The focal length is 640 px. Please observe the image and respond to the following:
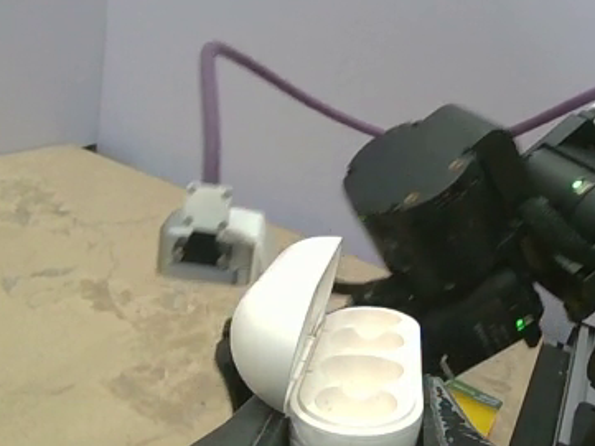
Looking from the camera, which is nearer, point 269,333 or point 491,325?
point 269,333

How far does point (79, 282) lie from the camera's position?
62.8cm

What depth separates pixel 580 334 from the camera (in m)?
0.720

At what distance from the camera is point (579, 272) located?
0.272 meters

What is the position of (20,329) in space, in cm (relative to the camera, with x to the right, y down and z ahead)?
(-21.9, 8.7, 54.2)

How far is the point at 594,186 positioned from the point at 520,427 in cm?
33.1

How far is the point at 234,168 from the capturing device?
3.006ft

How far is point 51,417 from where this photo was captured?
45.6 centimetres

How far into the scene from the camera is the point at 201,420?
0.476 m

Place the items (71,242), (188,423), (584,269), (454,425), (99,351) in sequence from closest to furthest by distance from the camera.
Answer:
1. (454,425)
2. (584,269)
3. (188,423)
4. (99,351)
5. (71,242)

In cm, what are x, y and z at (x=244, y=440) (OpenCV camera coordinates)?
(-0.8, 3.4, 9.9)

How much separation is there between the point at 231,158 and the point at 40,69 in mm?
258

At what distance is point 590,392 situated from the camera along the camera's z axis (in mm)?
600

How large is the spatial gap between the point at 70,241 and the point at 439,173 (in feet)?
1.764

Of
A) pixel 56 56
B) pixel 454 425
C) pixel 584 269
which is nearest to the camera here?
pixel 454 425

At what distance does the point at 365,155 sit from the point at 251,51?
2.062ft

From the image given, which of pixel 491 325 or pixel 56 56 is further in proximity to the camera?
pixel 56 56

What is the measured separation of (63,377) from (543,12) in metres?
0.586

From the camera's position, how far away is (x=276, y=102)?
2.833 feet

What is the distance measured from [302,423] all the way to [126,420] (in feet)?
1.289

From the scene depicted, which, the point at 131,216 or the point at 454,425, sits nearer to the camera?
the point at 454,425

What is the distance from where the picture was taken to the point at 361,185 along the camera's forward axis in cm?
25.9

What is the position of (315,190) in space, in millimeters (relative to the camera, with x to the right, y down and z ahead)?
(26, -42, 864)
